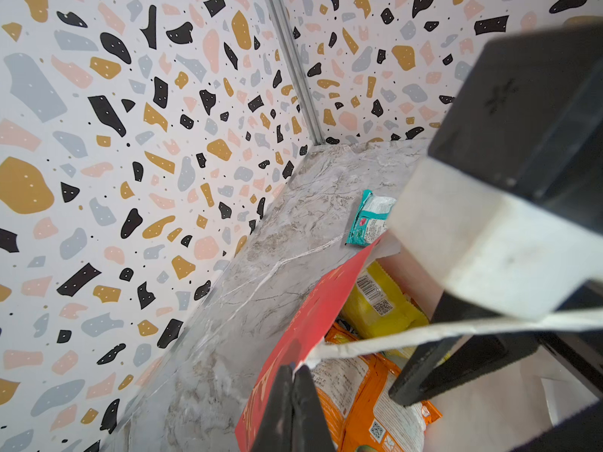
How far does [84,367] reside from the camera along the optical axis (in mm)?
392

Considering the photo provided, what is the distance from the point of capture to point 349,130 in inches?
30.18

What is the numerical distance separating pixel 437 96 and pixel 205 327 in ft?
2.27

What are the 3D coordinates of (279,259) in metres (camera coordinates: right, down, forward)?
(-0.047, 0.068, 0.534)

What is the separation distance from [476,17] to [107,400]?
92.6cm

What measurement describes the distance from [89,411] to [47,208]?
316 millimetres

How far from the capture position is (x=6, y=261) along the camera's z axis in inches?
12.33

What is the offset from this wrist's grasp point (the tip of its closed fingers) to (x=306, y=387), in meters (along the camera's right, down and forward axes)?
(0.003, -0.006, -0.015)

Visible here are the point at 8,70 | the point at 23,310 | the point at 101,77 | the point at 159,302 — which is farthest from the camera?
the point at 159,302

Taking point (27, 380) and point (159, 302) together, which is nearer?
point (27, 380)

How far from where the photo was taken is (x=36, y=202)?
33.2 centimetres

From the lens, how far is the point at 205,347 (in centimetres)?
45.2

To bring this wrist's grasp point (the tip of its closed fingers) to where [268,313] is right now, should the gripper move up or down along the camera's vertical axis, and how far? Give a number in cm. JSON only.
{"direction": "down", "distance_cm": 9.6}

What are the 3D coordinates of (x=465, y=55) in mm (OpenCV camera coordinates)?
(330, -322, 528)

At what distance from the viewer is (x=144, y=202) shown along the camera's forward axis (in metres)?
0.44

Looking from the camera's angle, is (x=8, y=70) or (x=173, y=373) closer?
(x=8, y=70)

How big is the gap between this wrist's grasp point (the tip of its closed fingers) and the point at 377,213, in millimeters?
430

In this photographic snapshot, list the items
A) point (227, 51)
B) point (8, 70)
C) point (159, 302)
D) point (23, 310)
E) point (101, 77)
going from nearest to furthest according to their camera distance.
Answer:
point (8, 70) < point (23, 310) < point (101, 77) < point (159, 302) < point (227, 51)

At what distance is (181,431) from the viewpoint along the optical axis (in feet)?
1.21

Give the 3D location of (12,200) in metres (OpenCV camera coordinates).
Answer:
(-0.365, -0.030, 0.314)

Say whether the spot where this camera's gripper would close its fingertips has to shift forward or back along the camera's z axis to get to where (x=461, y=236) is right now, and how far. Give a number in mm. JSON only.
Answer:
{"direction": "back", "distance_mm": 39}

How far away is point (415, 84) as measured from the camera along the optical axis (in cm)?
60.3

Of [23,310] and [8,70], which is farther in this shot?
[23,310]

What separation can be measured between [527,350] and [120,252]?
0.51 m

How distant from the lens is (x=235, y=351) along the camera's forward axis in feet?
1.40

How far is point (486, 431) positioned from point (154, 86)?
64.3 centimetres

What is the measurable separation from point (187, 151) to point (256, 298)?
30.2cm
